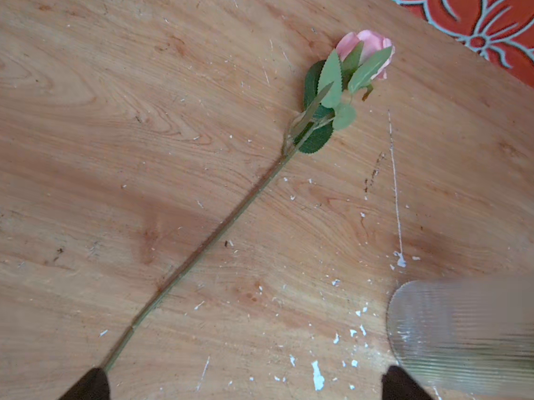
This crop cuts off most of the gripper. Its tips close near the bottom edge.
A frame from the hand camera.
the pink rose near column 365, row 54 alignment move from the tool axis (mm)	134 right / 69 up
tool tip to the pink rose near column 365, row 54 along axis (mm)	302
